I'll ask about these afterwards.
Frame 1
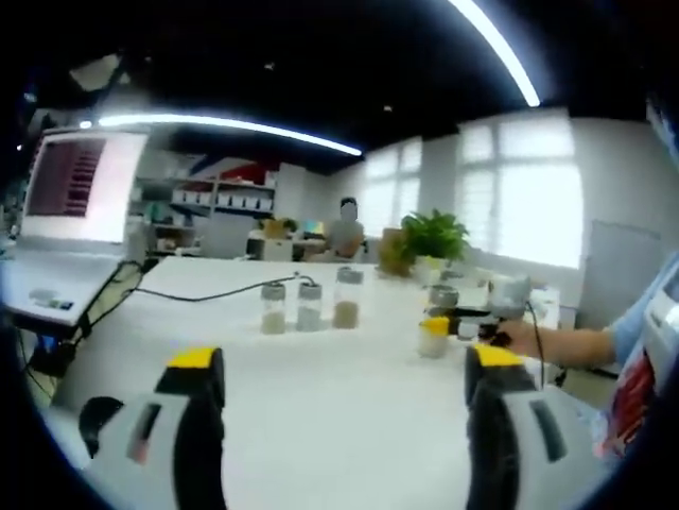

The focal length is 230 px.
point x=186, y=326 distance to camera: 317 millimetres
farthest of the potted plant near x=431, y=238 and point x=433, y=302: the potted plant near x=431, y=238
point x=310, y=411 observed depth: 200 millimetres
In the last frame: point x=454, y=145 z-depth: 2558 millimetres
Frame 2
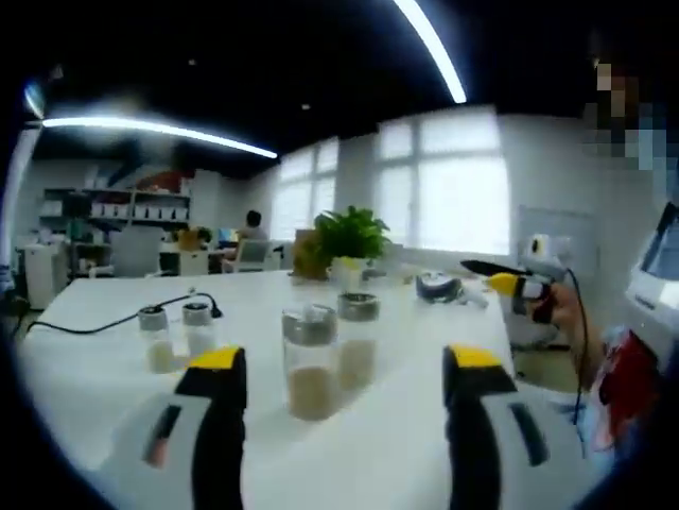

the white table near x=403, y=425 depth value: 183 millimetres
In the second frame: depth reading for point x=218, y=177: 4403 millimetres
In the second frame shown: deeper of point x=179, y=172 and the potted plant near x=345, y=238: point x=179, y=172
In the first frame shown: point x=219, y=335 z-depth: 326 millimetres
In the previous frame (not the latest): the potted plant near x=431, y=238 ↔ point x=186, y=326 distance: 1005 millimetres
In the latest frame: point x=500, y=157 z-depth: 1829 millimetres
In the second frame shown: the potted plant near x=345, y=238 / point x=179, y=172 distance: 4880 millimetres
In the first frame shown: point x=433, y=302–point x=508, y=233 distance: 2320 millimetres
